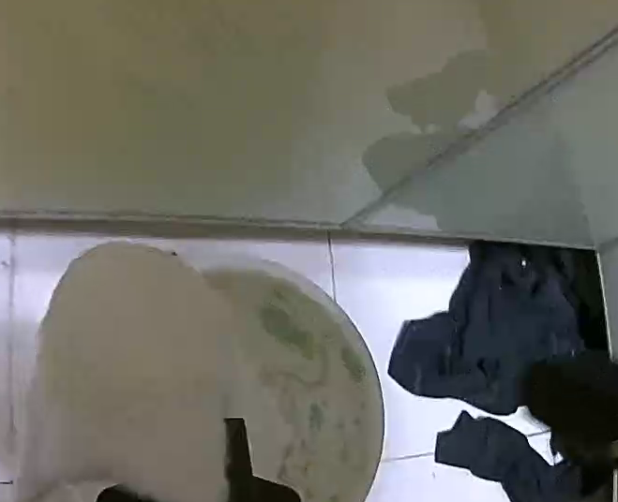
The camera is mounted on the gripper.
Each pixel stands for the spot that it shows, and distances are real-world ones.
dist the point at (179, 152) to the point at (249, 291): 10 cm
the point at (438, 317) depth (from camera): 52 cm
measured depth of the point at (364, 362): 32 cm
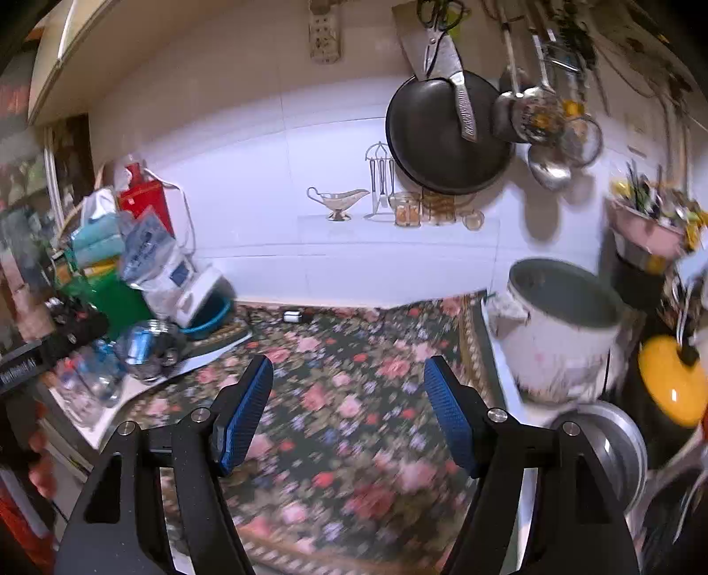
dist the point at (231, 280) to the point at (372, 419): 51 cm
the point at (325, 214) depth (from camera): 54 cm
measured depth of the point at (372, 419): 40 cm
